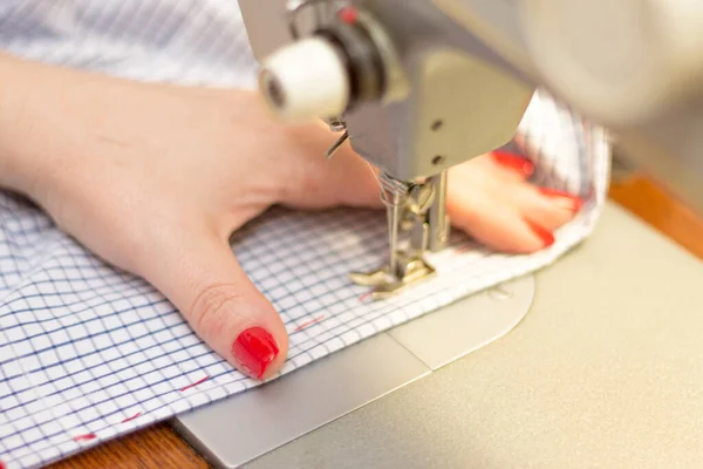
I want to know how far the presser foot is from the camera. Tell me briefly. Seen from the camera, the presser foot lies at a depth of 477 mm.
